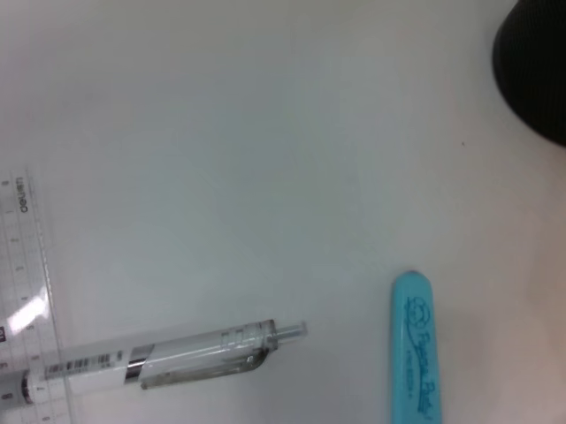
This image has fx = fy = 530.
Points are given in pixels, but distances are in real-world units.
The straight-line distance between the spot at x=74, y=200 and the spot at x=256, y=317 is 0.083 meters.
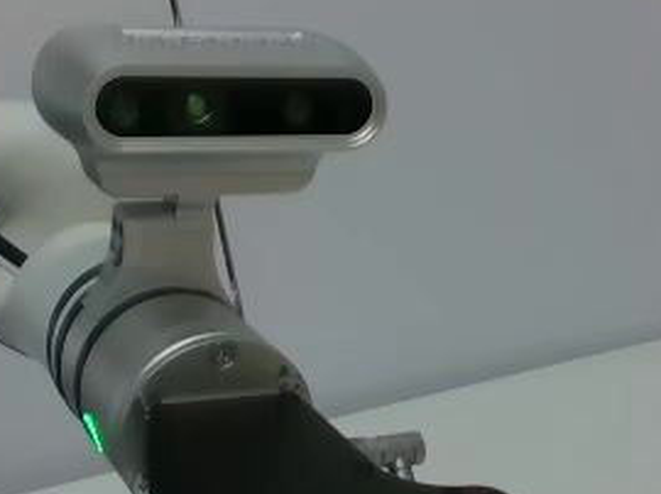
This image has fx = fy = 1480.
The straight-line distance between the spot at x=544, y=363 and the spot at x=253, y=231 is 0.201 meters.
